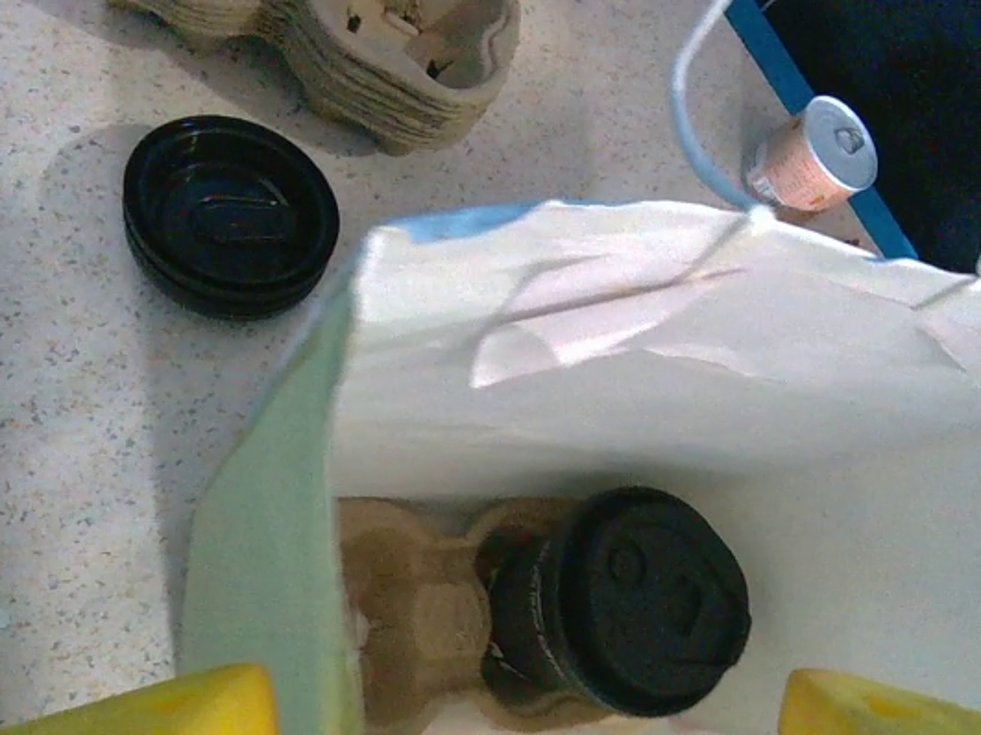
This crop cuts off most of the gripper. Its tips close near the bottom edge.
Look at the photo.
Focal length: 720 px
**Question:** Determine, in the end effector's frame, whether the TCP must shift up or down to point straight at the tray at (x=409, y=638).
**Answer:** down

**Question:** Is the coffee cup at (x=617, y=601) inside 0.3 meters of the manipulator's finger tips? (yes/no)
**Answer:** yes

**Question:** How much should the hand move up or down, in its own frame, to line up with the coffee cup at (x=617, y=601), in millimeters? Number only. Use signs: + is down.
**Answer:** 98

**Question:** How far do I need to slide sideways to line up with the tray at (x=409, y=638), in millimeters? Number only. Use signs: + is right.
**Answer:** -47

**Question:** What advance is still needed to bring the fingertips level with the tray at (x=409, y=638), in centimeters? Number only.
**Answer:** 15.4

